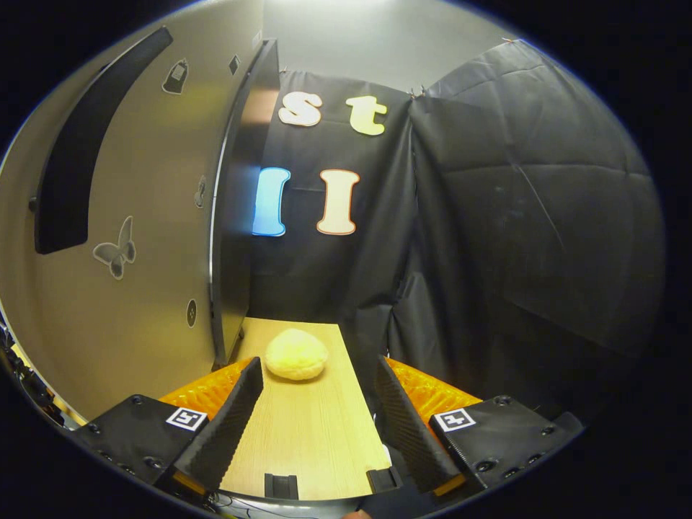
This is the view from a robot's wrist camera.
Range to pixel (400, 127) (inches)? 36.9
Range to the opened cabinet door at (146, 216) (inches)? 5.4
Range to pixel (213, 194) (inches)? 11.9
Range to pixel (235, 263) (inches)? 17.5
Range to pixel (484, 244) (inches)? 22.0
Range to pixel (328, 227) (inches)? 34.9
